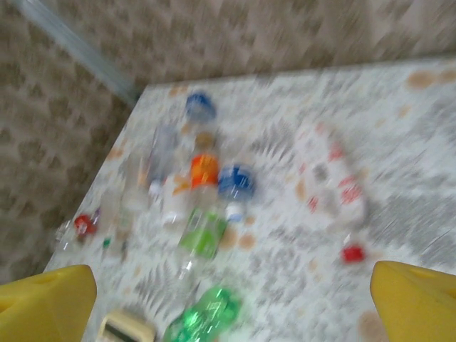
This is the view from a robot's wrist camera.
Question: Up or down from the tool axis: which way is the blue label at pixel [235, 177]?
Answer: down

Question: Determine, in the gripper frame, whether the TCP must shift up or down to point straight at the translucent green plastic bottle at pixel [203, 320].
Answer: down

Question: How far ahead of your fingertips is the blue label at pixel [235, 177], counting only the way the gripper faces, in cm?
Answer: 37.1 centimeters

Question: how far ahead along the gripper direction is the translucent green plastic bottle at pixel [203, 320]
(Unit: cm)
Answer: 20.3 centimeters

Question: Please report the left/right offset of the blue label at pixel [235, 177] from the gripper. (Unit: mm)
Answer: 11 millimeters right

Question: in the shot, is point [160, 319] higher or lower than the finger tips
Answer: lower

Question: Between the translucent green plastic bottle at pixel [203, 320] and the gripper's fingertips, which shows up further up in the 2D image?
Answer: the gripper's fingertips

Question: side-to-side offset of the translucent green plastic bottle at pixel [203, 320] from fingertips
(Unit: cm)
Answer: 3.8 centimeters left

